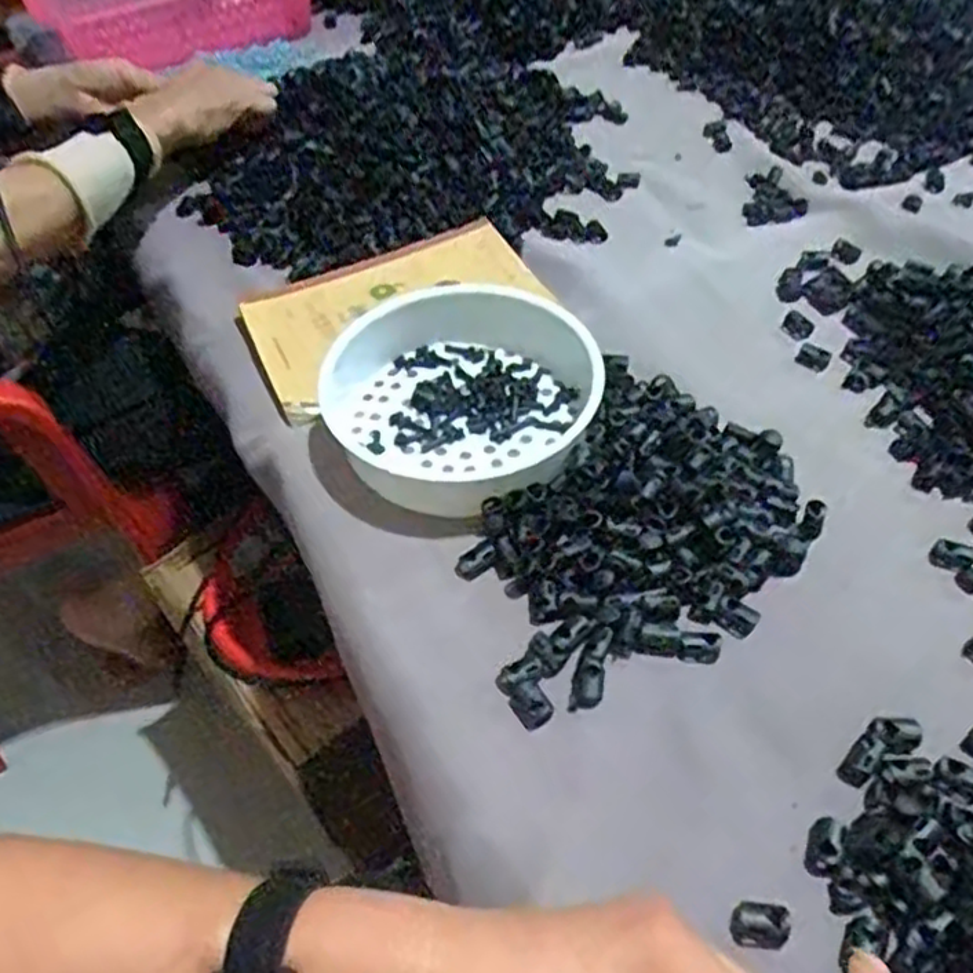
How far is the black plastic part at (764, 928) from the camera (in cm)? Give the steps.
Opposite edges: (728, 925), (791, 925)
Physical size ≈ 2.5 cm
Size in pixels = 791 − 728 = 63 px
Focal length ≈ 830 px
Depth = focal length × physical size ÷ size in pixels = 830 × 2.5 ÷ 63 = 32.9 cm
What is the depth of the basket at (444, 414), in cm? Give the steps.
Opposite edges: (318, 396), (603, 396)
Physical size ≈ 17.4 cm
Size in pixels = 603 − 318 = 285 px
Depth = focal length × physical size ÷ size in pixels = 830 × 17.4 ÷ 285 = 50.7 cm
